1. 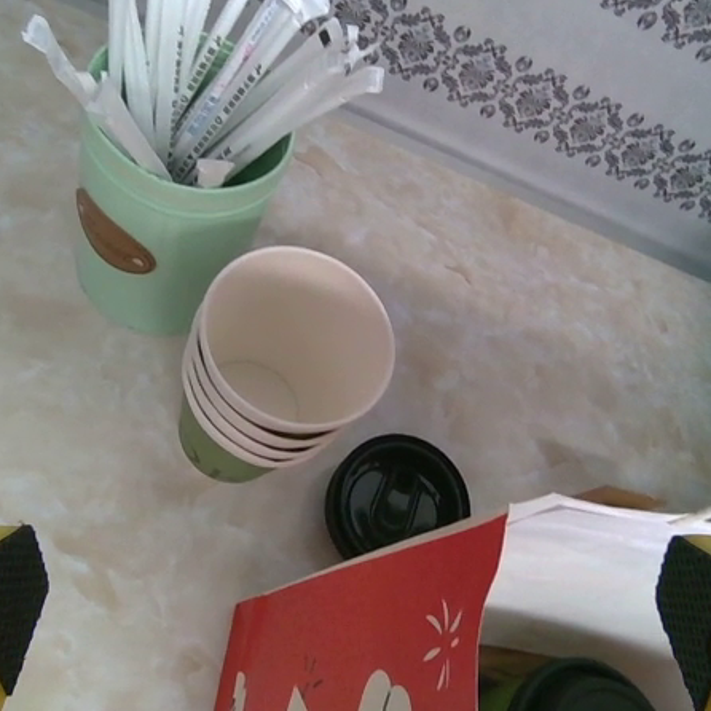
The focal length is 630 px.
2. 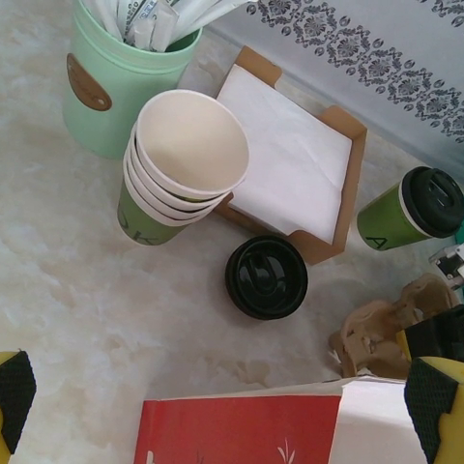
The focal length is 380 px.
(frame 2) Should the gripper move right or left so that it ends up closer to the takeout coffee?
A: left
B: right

B

